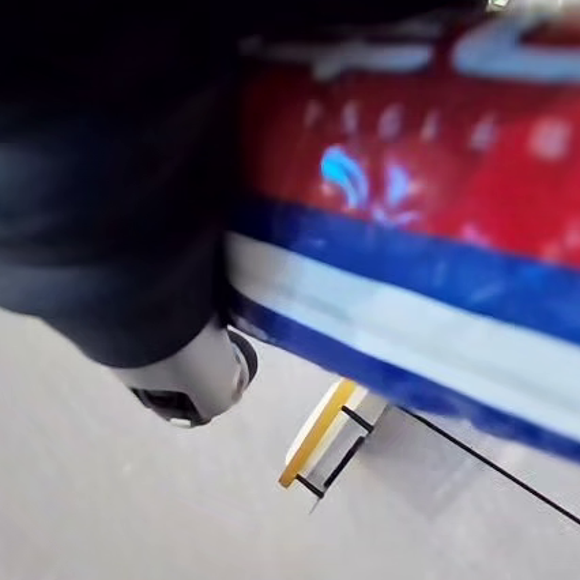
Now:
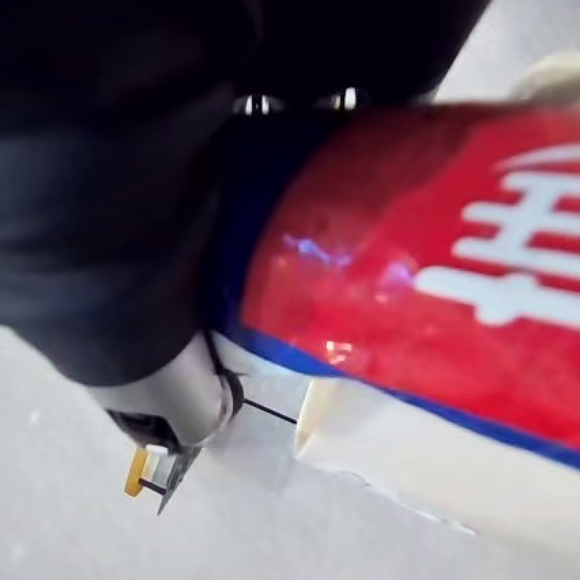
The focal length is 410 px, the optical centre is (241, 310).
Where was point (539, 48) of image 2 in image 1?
out of view
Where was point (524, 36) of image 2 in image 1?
out of view
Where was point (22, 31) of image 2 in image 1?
on the gripper
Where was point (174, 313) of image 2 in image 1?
on the gripper
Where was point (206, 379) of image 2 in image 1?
on the gripper
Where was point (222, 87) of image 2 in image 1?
on the gripper
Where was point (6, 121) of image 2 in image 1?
on the gripper
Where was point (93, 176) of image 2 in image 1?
on the gripper
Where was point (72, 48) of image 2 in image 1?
on the gripper
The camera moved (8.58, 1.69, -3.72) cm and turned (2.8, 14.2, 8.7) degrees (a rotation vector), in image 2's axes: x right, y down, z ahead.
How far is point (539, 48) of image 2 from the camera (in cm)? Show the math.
Match in image 1: out of view, so can't triangulate
Estimated depth ≈ 33.7 cm
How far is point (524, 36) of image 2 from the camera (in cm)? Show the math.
Match in image 1: out of view, so can't triangulate
Estimated depth ≈ 33.8 cm
